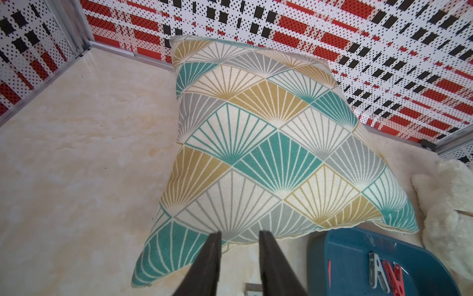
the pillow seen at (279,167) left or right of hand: Right.
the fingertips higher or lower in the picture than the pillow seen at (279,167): Lower.
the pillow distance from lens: 20cm.
